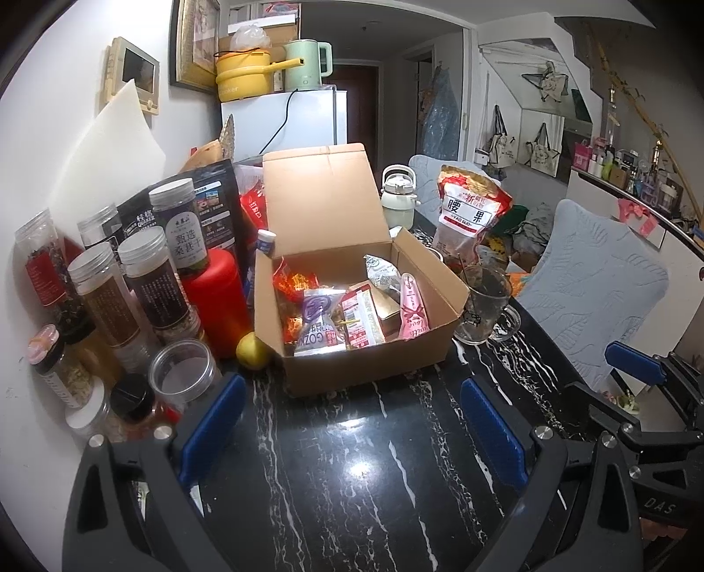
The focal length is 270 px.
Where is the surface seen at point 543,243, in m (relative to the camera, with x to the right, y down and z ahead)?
(1.473, -0.413, 1.659)

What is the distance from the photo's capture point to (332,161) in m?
0.530

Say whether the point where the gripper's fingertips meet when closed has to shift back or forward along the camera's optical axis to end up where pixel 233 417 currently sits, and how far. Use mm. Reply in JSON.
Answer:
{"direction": "back", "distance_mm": 41}

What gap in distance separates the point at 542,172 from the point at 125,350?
265.0 centimetres

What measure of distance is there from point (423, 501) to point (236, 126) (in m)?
1.220

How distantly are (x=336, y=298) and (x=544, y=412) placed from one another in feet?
1.208

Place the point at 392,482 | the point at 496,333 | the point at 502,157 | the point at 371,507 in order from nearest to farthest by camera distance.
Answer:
the point at 371,507
the point at 392,482
the point at 496,333
the point at 502,157

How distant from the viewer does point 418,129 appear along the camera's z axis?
2652mm

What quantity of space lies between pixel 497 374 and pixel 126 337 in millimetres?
502

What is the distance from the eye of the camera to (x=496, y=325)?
0.452 metres

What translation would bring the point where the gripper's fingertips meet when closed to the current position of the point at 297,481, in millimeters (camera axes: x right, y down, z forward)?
(-60, 174, 120)

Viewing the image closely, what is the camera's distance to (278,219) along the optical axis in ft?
1.577

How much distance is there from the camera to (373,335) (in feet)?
1.290

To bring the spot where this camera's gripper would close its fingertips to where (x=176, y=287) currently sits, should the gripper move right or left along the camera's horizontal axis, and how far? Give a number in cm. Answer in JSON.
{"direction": "left", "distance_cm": 19.3}

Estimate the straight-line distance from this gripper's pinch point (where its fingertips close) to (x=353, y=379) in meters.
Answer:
0.228

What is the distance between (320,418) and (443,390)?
0.570 feet

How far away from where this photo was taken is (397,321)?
434mm

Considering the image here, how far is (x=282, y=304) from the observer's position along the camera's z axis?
435 mm

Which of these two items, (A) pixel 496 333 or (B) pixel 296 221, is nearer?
(A) pixel 496 333

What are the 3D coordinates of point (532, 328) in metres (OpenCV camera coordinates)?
(0.358, 0.061, 0.443)

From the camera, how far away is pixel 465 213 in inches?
19.07

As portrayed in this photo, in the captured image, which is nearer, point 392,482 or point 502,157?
point 392,482

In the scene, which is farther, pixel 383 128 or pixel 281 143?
pixel 383 128

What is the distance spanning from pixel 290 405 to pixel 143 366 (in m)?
0.199

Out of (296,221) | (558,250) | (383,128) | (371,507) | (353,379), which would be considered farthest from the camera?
(383,128)

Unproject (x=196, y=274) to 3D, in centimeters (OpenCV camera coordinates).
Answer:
(-19.7, -2.9, 30.4)

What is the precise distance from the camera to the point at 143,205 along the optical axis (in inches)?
11.69
